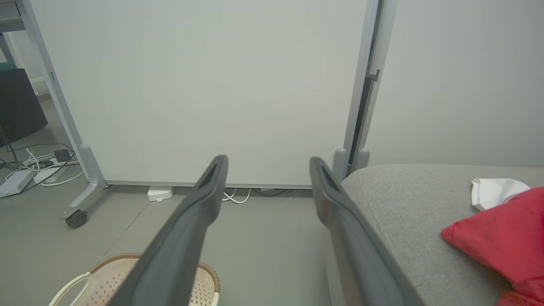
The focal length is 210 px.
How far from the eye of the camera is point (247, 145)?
73.0 cm

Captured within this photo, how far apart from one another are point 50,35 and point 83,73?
0.450ft

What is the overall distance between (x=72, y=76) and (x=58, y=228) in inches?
21.34

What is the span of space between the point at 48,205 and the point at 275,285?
3.221 ft

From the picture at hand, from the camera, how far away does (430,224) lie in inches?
10.65

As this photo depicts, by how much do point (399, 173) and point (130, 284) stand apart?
44.3cm

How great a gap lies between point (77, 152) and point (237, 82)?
0.70 meters

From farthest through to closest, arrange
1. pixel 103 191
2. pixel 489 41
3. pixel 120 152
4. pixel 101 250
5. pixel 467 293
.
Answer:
1. pixel 103 191
2. pixel 120 152
3. pixel 101 250
4. pixel 489 41
5. pixel 467 293

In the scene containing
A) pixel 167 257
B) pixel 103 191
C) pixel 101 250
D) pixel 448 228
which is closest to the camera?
pixel 167 257

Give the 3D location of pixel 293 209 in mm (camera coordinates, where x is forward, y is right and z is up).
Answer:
(796, 90, -222)

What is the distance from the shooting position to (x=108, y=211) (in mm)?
790

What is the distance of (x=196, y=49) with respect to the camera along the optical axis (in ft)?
1.94

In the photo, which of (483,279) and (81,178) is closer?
(483,279)

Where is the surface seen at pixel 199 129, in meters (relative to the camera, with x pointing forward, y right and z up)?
(0.711, -0.240, 0.075)

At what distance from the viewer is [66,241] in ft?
2.18

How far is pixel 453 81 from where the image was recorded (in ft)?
1.92

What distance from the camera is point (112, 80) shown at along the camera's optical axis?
645 millimetres

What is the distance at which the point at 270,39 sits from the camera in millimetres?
570

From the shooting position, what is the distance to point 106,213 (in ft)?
2.57

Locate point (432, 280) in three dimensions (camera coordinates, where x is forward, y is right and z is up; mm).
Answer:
(213, 175, -139)

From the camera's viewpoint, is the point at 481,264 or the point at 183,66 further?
the point at 183,66

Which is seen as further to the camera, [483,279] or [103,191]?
[103,191]
